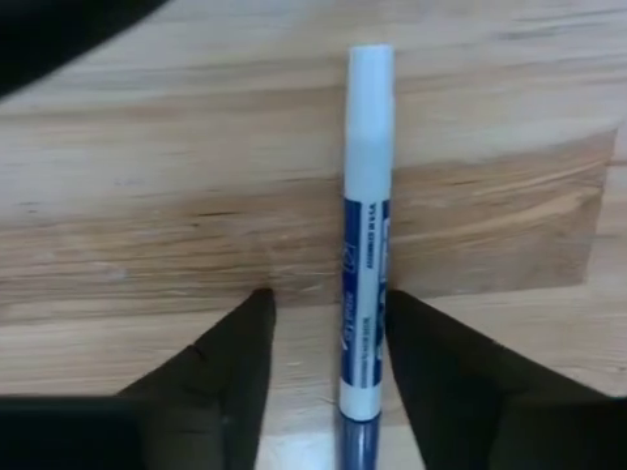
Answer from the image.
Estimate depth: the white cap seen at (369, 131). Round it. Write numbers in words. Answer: three inches
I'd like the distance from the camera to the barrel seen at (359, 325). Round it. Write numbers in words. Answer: four inches
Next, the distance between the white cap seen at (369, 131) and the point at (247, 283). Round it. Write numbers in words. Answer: two inches
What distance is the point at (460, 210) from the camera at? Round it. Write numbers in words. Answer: four inches
